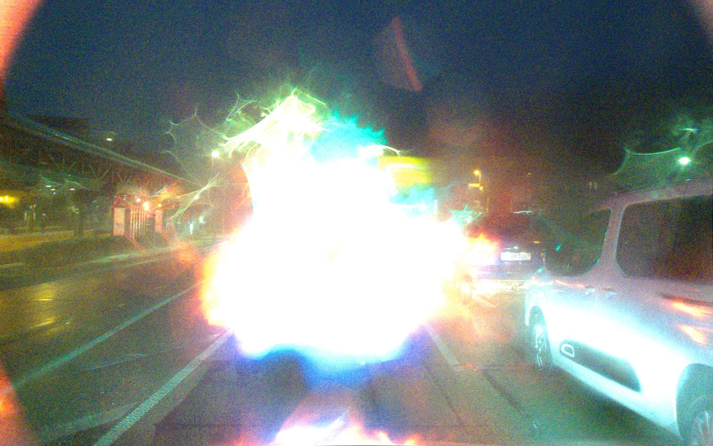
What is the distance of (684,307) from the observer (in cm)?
360

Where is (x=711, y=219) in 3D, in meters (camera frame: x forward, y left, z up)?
(3.48, -2.03, 0.00)

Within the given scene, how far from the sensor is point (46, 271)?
54.2 feet

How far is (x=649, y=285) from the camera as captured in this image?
158 inches

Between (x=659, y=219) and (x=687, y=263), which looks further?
(x=659, y=219)

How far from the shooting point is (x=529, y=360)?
6570 mm

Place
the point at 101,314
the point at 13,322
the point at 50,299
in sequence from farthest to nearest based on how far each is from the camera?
the point at 50,299
the point at 101,314
the point at 13,322

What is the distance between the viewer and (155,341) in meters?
7.60

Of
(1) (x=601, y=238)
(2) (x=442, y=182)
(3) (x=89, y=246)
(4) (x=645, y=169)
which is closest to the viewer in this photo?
(4) (x=645, y=169)

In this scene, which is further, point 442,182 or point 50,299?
point 442,182

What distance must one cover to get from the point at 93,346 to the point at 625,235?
20.1 ft

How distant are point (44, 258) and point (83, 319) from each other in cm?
1087

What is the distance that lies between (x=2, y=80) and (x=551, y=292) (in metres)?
23.1

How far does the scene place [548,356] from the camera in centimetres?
611

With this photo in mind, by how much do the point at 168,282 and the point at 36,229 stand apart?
47.6 m

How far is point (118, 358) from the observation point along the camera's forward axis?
6.64 m

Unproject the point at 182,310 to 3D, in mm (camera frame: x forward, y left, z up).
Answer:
(10227, 3060, -1483)

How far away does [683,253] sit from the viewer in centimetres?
365

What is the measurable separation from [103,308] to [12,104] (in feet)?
53.2

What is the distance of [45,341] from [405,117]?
143 feet

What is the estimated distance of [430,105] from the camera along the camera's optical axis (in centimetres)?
4897

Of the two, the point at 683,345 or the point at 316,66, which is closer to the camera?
the point at 683,345

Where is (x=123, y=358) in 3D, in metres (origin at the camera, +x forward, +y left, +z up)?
(6.68, 2.66, -1.47)
